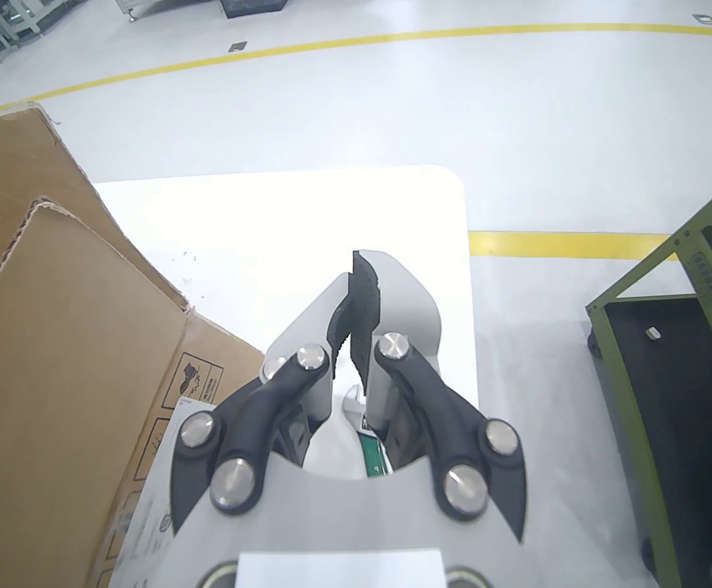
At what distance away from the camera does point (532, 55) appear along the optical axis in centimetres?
145.0

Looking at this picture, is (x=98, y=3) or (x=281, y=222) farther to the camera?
(x=98, y=3)

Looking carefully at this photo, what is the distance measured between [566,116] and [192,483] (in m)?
1.71

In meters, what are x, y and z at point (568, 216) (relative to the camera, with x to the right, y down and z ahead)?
(0.740, -0.269, 1.038)

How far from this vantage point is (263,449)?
0.07m

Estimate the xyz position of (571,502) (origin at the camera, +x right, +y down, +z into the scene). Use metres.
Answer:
(0.507, 0.495, 0.709)

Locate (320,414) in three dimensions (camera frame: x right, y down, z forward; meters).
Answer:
(-0.011, 0.036, 0.094)

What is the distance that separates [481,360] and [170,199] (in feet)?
2.76

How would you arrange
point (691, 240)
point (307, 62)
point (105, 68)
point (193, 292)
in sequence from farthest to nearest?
point (105, 68), point (307, 62), point (691, 240), point (193, 292)

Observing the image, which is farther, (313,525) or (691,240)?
(691,240)

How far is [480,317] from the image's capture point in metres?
0.94

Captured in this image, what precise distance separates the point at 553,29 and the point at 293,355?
2.35 metres

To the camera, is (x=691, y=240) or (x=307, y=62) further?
(x=307, y=62)

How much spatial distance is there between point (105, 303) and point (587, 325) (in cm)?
108.0

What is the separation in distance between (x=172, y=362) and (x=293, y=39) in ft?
7.95

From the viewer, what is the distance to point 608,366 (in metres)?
0.73

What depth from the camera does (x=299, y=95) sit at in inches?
62.50

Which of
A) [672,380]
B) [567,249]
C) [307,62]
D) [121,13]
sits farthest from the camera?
[121,13]

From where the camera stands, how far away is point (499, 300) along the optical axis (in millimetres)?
951

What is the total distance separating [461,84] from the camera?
56.33 inches

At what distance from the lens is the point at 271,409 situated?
2.94 inches

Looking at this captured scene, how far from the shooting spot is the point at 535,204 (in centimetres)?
107.7

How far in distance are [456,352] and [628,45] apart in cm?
218.4
